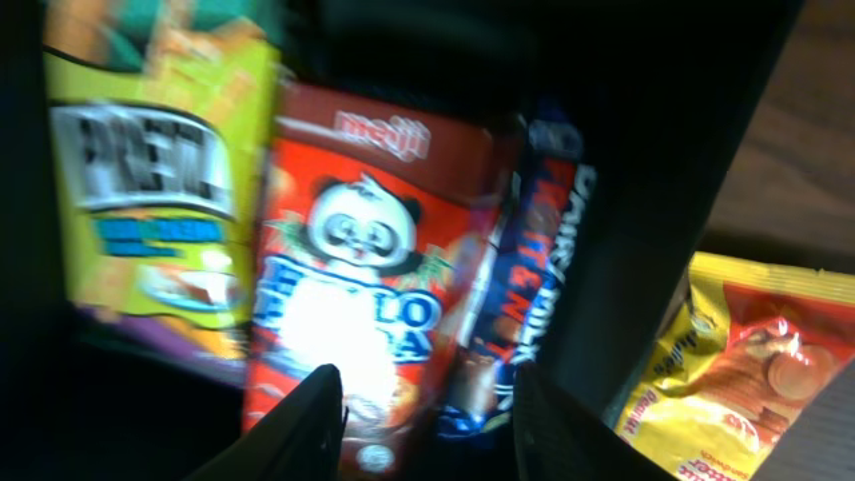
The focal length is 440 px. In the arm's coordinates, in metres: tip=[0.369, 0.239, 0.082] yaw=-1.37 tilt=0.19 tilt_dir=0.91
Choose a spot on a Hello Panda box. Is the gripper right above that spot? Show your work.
Hello Panda box: pixel (354, 281)
Going straight down, the gripper lands at: (440, 313)
Offset right in the picture ≈ -0.026 m
Offset up in the picture ≈ 0.010 m
Picture right, in the arm's axes = (cos(yaw), sin(yaw)) = (cos(-1.37), sin(-1.37)) = (0.199, -0.980)
Picture up, in the arm's axes = (-sin(yaw), cos(yaw)) = (0.980, 0.199)
Move = offset right · picture right + offset up · picture up = -0.026 · (0.199, -0.980) + 0.010 · (0.980, 0.199) = (0.005, 0.027) m
Target = tip + move = (0.369, 0.239) + (0.005, 0.027) = (0.374, 0.266) m
Length of the move = √(0.005² + 0.027²) = 0.027 m
Lined up (within 0.02 m)? 0.027 ≥ 0.02, so no
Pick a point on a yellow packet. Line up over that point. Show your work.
Yellow packet: pixel (748, 374)
Going straight down, the gripper lands at: (440, 313)
Offset right in the picture ≈ 0.108 m
Offset up in the picture ≈ -0.028 m
Picture right, in the arm's axes = (cos(yaw), sin(yaw)) = (cos(-1.37), sin(-1.37)) = (0.199, -0.980)
Picture up, in the arm's axes = (-sin(yaw), cos(yaw)) = (0.980, 0.199)
Move = offset right · picture right + offset up · picture up = 0.108 · (0.199, -0.980) + (-0.028) · (0.980, 0.199) = (-0.006, -0.111) m
Target = tip + move = (0.369, 0.239) + (-0.006, -0.111) = (0.363, 0.128) m
Length of the move = √((-0.006)² + (-0.111)²) = 0.111 m
Lined up before moving (within 0.02 m)? 0.111 ≥ 0.02, so no
